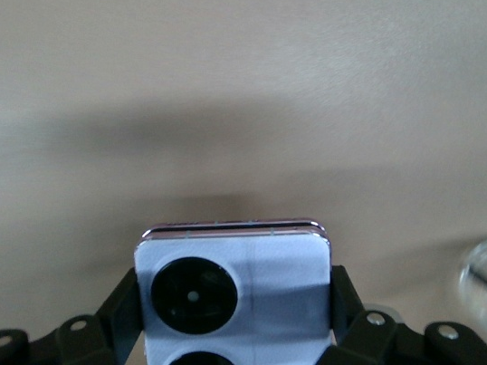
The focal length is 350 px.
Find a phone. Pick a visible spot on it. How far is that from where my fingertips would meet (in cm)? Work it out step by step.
Where the fingertips would meet: pixel (238, 276), depth ≈ 16.4 cm
Phone: pixel (235, 292), depth ≈ 12.7 cm
Ahead = object depth − fingertip depth = 12.7 − 16.4 = -3.7 cm
Right of the fingertips ≈ 0.2 cm
Down from the fingertips ≈ -0.8 cm
Distance = √(ahead² + right² + down²) = √((-3.7)² + 0.2² + (-0.8)²) = 3.8 cm
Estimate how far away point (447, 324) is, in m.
0.102
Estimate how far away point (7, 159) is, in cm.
21.1
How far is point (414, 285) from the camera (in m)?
0.225
